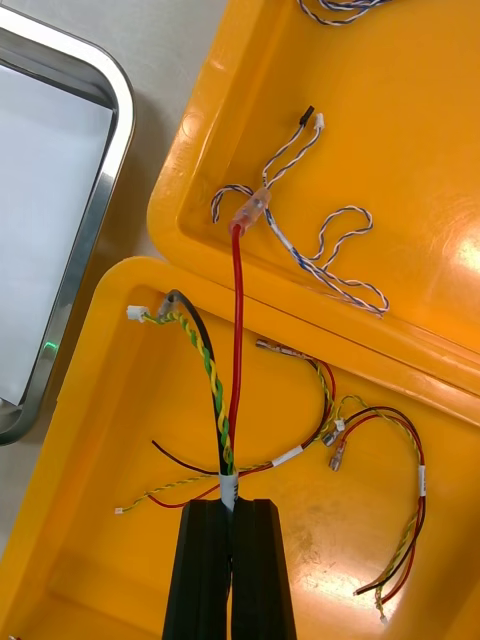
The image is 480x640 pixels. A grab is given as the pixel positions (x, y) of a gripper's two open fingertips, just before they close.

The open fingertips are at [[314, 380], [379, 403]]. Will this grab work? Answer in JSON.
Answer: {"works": false, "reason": "misses"}

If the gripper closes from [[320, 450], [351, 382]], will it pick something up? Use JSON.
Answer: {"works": false, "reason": "slips"}

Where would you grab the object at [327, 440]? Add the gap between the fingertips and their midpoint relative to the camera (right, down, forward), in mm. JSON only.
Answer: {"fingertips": [[322, 413], [348, 434]], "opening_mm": 24, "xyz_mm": [72, 73, 273]}

